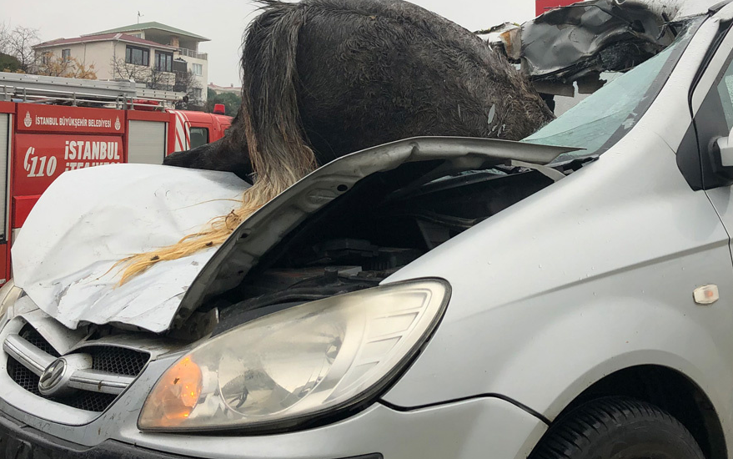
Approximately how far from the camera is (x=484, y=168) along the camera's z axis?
192 centimetres

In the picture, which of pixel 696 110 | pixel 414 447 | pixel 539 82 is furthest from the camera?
pixel 539 82

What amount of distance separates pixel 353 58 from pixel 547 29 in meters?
1.25

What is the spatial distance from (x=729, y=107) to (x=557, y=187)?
79cm

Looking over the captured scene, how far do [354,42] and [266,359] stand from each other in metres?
2.31

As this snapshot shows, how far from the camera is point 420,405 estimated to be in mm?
1304

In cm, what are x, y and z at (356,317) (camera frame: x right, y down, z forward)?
(-2, 18, 140)

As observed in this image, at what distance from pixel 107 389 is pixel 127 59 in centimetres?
5484

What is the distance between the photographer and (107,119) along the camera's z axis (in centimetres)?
848

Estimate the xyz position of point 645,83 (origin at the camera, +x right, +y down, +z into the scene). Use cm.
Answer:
(88, -46, 208)

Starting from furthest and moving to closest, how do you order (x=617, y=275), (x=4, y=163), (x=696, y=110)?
(x=4, y=163) → (x=696, y=110) → (x=617, y=275)

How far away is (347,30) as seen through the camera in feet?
11.1

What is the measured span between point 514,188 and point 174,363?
0.99 m

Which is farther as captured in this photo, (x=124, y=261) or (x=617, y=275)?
(x=124, y=261)

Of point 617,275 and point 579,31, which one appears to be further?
point 579,31

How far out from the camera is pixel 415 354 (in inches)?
52.4

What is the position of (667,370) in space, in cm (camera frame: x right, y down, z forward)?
(75, 35, 167)

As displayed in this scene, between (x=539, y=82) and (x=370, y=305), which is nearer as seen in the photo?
(x=370, y=305)

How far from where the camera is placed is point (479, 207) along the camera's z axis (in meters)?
1.92

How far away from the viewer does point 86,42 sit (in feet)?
173

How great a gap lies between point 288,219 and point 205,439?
0.62 m

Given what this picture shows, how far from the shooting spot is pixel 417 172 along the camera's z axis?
190 centimetres

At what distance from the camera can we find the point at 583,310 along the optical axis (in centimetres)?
150
